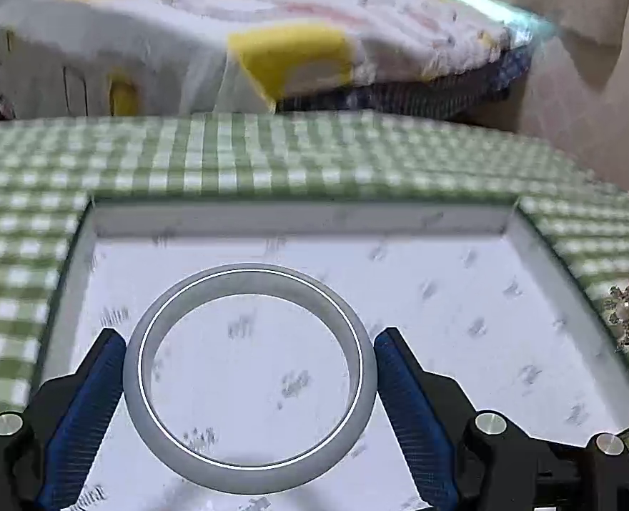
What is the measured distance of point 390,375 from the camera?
0.105 m

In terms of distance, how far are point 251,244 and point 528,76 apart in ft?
5.414

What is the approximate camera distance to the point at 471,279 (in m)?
0.311

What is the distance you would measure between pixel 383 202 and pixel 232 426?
188mm

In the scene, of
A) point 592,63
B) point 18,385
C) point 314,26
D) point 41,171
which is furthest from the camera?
point 592,63

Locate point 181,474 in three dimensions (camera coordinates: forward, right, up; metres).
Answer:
(0.101, -0.032, -0.058)

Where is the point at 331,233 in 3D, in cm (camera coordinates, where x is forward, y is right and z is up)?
(31.8, 1.2, 1.6)

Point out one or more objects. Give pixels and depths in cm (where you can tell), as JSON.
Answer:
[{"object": "white-lined tray", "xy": [466, 222], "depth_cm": 34.2}, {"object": "pale grey bangle", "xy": [146, 408]}, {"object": "bed", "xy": [237, 36], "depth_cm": 48.1}]

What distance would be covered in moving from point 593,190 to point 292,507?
21.83 inches

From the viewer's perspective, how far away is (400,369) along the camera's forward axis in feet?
0.323

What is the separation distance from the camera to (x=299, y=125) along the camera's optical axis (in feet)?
1.600

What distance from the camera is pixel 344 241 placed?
0.319m

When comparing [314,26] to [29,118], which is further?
[29,118]

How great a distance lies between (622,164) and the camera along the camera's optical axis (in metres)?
1.413

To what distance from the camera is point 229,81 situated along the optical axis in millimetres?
474

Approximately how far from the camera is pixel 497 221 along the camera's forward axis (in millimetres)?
349

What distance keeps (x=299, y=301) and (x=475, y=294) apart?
20.6 centimetres

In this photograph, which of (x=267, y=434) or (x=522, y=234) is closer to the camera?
(x=267, y=434)
